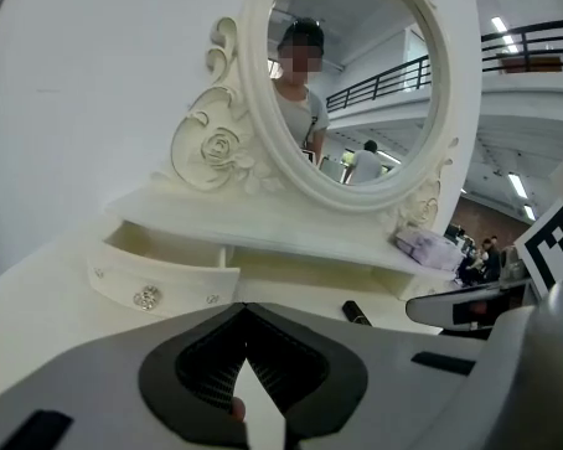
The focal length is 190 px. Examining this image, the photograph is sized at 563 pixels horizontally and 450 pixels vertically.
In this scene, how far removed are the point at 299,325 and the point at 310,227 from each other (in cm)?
30.3

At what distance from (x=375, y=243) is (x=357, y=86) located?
20.242ft

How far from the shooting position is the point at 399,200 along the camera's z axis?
404 millimetres

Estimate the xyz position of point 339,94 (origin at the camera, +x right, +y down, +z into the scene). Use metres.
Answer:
(1.986, -4.070, 5.225)

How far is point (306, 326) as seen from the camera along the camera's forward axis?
0.08 meters

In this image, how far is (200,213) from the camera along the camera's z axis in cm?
25.1

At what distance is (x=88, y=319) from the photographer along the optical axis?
119mm

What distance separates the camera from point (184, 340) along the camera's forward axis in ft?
0.19

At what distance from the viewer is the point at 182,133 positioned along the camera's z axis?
258mm

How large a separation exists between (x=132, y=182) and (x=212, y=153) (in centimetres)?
19.3

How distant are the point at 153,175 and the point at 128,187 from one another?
8.9cm

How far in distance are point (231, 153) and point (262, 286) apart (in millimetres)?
224

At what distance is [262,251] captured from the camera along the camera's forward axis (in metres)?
0.38

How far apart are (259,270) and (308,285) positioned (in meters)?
0.09

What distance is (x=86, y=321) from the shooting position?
116mm

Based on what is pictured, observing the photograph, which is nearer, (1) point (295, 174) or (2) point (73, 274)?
(2) point (73, 274)

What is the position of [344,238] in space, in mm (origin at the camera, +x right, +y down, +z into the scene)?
(127, 28, 381)

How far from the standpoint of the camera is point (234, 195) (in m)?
0.33

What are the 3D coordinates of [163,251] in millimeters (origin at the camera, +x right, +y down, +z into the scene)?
(-165, 39, 230)

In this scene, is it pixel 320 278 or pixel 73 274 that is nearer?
pixel 73 274

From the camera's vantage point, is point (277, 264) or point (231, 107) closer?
point (231, 107)
